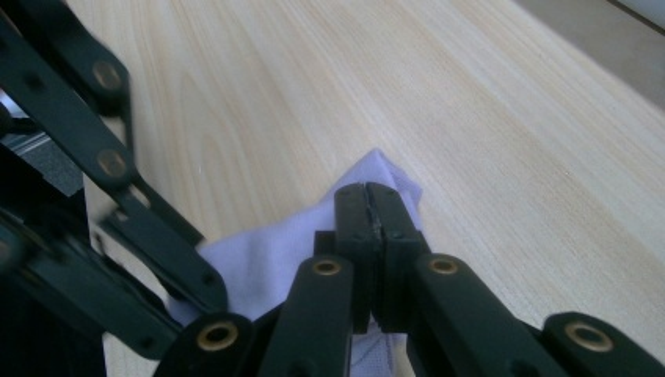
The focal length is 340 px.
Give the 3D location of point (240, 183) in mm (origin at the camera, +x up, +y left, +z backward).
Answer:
(2, 41, -154)

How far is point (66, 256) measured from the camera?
7.1cm

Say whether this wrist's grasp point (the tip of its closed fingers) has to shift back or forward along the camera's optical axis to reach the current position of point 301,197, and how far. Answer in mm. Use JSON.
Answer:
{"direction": "forward", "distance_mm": 33}

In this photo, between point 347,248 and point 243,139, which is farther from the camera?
point 243,139

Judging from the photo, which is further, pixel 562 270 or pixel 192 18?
pixel 192 18

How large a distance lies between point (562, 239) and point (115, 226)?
13.9 cm

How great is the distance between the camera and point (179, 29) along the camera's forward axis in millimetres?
208

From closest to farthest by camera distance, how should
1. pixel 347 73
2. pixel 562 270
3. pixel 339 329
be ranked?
pixel 339 329 → pixel 562 270 → pixel 347 73

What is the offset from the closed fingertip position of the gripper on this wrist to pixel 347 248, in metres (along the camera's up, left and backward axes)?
(-0.005, 0.006, 0.045)

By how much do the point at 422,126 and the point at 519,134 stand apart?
3.9 centimetres

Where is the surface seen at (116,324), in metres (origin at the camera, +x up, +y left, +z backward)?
(-0.030, 0.047, -0.074)

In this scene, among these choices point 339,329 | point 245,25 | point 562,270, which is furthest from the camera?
point 245,25

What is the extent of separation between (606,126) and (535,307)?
0.080 metres

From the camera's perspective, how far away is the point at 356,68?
171 mm

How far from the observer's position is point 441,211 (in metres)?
0.132

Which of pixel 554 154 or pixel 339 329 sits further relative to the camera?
pixel 554 154

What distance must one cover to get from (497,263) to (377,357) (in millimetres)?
55

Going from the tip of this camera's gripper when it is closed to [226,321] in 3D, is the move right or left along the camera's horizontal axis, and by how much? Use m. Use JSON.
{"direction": "left", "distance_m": 0.026}

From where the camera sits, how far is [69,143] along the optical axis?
0.079 m

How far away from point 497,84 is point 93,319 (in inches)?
6.57

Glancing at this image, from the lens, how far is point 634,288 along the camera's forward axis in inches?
4.34

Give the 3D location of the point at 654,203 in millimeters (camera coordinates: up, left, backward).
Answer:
(-5, -114, -120)

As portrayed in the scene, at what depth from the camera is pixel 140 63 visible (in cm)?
20.1

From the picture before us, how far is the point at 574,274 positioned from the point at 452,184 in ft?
0.166

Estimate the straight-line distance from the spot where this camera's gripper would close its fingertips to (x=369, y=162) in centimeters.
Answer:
3.0

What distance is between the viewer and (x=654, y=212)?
0.119 metres

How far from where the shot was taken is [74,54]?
8.1cm
